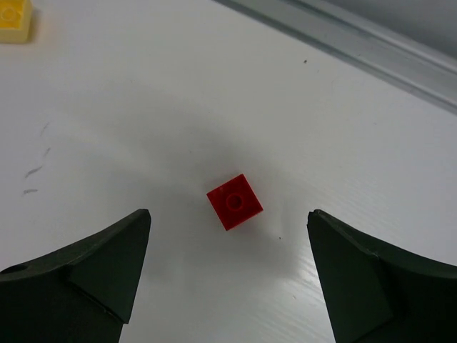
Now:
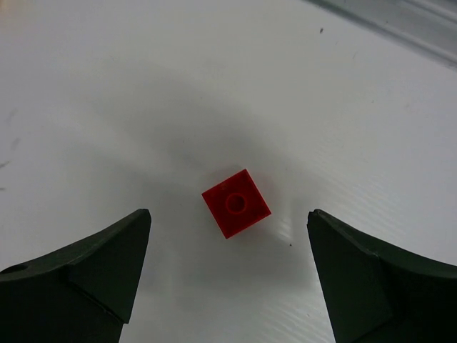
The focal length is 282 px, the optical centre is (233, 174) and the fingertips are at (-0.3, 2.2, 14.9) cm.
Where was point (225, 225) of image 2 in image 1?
[225, 220]
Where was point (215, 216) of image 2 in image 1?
[217, 212]
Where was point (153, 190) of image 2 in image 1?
[162, 193]
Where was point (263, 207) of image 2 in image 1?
[256, 205]
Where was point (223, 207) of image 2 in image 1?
[224, 205]
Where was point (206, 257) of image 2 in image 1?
[208, 247]
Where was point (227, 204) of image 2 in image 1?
[227, 202]
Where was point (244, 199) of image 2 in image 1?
[241, 198]
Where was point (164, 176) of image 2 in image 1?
[172, 180]
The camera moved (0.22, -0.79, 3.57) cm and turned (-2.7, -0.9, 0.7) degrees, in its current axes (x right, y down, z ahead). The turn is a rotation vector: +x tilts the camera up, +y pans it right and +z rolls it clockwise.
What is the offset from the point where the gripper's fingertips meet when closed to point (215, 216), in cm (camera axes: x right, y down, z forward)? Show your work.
In image 1: (217, 212)
Lens distortion: small, but the parallax is too slight for a reliable depth
Depth ≈ 16.9 cm
Right of the camera = (x − centre x) × depth ÷ focal length = (215 − 233) × 16.9 ÷ 282 = -1.1 cm
Down from the camera = (y − centre y) × depth ÷ focal length = (216 − 174) × 16.9 ÷ 282 = 2.5 cm
From the fingertips = (right, down, depth) − fingertips = (-1.1, 2.5, 16.9) − (-0.3, 2.2, 14.9) = (-0.8, 0.3, 2.0) cm
If I closed now, would that point be between the fingertips? maybe
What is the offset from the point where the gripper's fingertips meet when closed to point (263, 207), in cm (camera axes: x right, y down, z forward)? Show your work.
In image 1: (256, 205)
Lens distortion: small
Corrected for the turn = (256, 205) rotated by (2.7, 0.9, -0.7) degrees = (261, 191)
Parallax in y = 191 − 207 = -16 px
Pixels from centre = 191 − 174 = 17 px
Depth = (focal length × move down − pixels from centre × move ahead) ÷ parallax = (282 × (-0.79) − 17 × 3.57) ÷ (-16) = (-222.78 − 60.69) ÷ (-16) = -283.47 ÷ (-16) = 17.7 cm
Right of the camera = (x − centre x) × depth ÷ focal length = (263 − 233) × 17.7 ÷ 282 = 1.9 cm
Down from the camera = (y − centre y) × depth ÷ focal length = (207 − 174) × 17.7 ÷ 282 = 2.1 cm
From the fingertips = (right, down, depth) − fingertips = (1.9, 2.1, 17.7) − (-0.3, 2.2, 14.9) = (2.2, -0.1, 2.8) cm
If I closed now, would that point be between the fingertips? no
